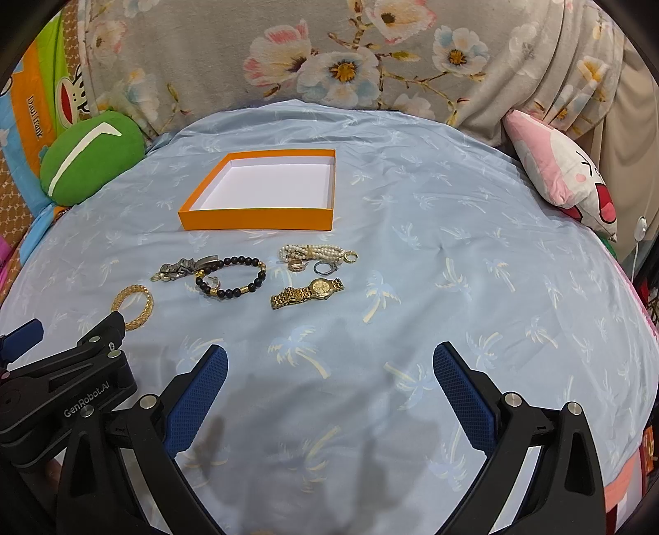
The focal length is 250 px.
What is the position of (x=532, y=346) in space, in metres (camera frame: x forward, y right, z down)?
(0.200, 0.212, 0.073)

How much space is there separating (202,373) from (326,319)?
0.480 ft

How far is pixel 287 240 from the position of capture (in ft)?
0.96

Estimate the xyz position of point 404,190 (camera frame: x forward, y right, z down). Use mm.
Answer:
(382, 117, -139)

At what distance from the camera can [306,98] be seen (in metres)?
0.56

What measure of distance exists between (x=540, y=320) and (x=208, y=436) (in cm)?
35.2

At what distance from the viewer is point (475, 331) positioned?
0.702 ft

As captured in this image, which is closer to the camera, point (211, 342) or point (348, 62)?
point (211, 342)

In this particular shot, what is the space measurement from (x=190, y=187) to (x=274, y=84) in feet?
1.24

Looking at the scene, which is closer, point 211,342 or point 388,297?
point 211,342

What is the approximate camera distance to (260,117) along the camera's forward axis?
523 mm

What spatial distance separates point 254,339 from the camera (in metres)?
0.20

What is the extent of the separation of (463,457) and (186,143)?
0.78m

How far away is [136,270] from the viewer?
0.832ft

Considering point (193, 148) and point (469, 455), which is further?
point (193, 148)

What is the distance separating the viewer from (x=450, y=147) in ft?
1.72

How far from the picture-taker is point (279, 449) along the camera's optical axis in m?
0.14

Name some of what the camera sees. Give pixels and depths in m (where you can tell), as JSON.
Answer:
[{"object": "gold watch", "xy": [307, 291], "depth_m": 0.241}, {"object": "pearl bracelet", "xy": [315, 252]}, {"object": "green cushion", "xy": [91, 159]}, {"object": "silver watch band", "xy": [183, 268]}, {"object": "pink pillow", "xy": [564, 173]}, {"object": "black bead bracelet", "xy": [231, 278]}]
